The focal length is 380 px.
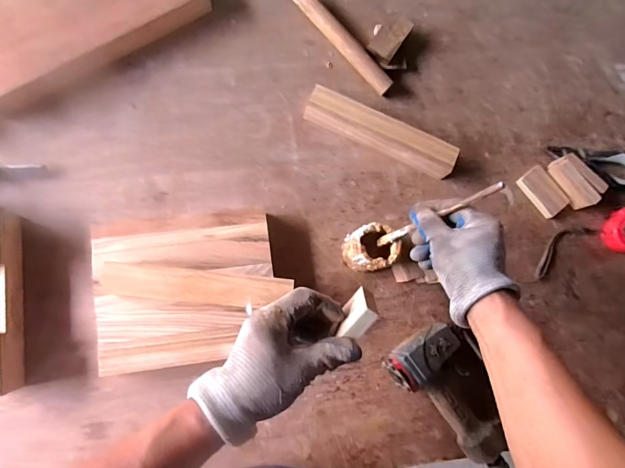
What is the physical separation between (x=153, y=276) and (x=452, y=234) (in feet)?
1.238

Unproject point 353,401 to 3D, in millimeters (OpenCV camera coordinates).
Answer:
(61, 254, 574)

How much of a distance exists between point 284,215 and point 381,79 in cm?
27.9

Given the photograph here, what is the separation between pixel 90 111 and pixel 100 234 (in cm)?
20.6

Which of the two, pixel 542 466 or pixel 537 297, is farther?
pixel 537 297

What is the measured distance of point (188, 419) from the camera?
31.1 centimetres

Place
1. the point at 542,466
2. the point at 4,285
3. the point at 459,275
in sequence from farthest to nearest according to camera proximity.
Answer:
the point at 4,285 → the point at 459,275 → the point at 542,466

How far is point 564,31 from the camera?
2.373 ft

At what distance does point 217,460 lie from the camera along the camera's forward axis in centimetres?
52.7

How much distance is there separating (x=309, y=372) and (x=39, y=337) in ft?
1.458

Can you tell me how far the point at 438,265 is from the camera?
1.386 ft

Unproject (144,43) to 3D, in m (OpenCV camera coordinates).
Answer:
(-0.268, -0.303, 0.608)

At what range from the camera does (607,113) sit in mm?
718

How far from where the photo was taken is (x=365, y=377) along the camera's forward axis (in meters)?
0.584

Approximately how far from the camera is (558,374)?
0.342 metres

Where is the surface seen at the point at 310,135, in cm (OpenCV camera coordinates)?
(-0.5, -16.1, 64.1)

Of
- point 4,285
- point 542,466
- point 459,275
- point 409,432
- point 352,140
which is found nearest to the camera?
point 542,466

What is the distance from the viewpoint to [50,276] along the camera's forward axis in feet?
1.824

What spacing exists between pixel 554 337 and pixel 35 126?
34.79 inches

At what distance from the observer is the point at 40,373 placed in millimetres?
534

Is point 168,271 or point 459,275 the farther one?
point 168,271

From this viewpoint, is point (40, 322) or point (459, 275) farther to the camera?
point (40, 322)

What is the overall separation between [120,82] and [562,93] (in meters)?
0.748
